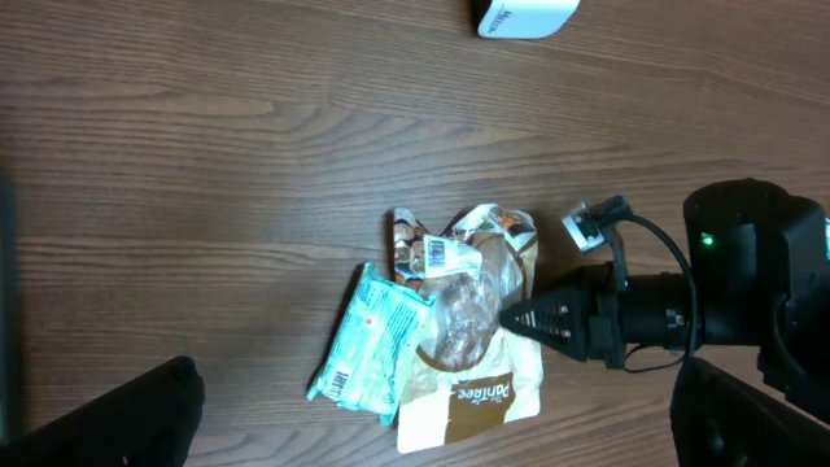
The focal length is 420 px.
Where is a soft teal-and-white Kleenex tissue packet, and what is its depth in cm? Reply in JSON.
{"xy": [365, 371], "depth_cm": 35.8}
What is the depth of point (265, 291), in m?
0.360
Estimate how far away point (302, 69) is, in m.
0.371
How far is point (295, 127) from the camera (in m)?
0.368
